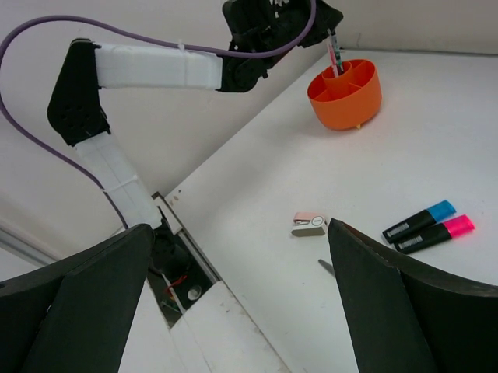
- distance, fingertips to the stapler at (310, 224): 16 inches.
